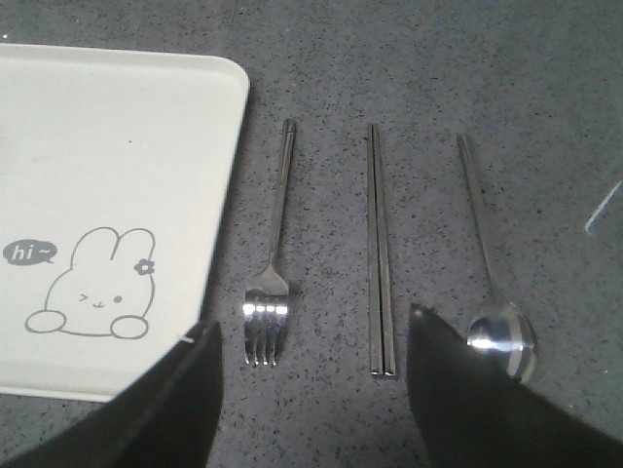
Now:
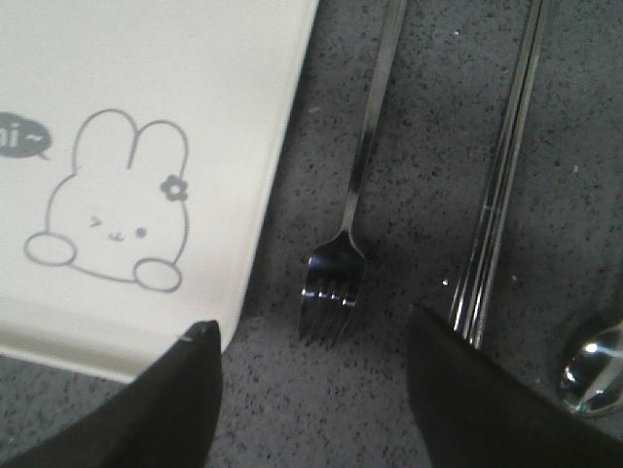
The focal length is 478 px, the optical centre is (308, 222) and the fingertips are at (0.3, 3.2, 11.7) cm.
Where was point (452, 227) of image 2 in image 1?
[352, 264]
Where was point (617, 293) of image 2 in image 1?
[490, 290]
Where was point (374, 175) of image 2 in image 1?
[290, 241]
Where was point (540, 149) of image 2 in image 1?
[399, 210]
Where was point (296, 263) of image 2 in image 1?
[240, 305]
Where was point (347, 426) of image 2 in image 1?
[298, 433]
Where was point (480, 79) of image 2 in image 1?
[348, 180]
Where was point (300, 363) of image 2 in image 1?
[250, 382]
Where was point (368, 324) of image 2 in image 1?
[303, 341]
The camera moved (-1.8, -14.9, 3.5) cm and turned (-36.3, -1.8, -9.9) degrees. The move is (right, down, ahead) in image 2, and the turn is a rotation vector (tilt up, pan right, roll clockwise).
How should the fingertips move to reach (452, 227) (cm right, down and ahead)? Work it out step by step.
Match in image 1: (352, 264)
Lens distortion: small
Without the rotation = (352, 264) rotated by (36.3, 1.8, 9.9) degrees = (397, -56)
Shift in y = -56 - 227 = -283 px
Pixels from centre = -56 - 222 = -278 px
Depth = (focal length · move down - pixels from centre · move ahead) / shift = (478 · (-14.9) - (-278) · 3.5) / (-283) = (-7122.2 - (-973)) / (-283) = -6149.2 / (-283) = 21.7 cm
Right of the camera = (x - centre x) · depth / focal length = (452 - 308) · 21.7 / 478 = 6.5 cm
Down from the camera = (y - centre y) · depth / focal length = (227 - 222) · 21.7 / 478 = 0.2 cm
Offset = (right, down, depth) - fingertips = (6.5, 0.2, 21.7) - (0.3, 3.2, 11.7) = (6.2, -3.0, 10.0) cm
If I closed now, would that point be between the fingertips? no
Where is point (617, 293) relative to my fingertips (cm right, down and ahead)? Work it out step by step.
Match in image 1: (490, 290)
Lens distortion: small
Without the rotation = (490, 290) rotated by (36.3, 1.8, 9.9) degrees = (540, 5)
Shift in y = 5 - 293 = -288 px
Pixels from centre = 5 - 222 = -217 px
Depth = (focal length · move down - pixels from centre · move ahead) / shift = (478 · (-14.9) - (-217) · 3.5) / (-288) = (-7122.2 - (-759.5)) / (-288) = -6362.7 / (-288) = 22.1 cm
Right of the camera ≈ 14.1 cm
Down from the camera ≈ 3.2 cm
Offset = (right, down, depth) - fingertips = (14.1, 3.2, 22.1) - (0.3, 3.2, 11.7) = (13.8, 0.0, 10.4) cm
If I closed now, would that point be between the fingertips? no
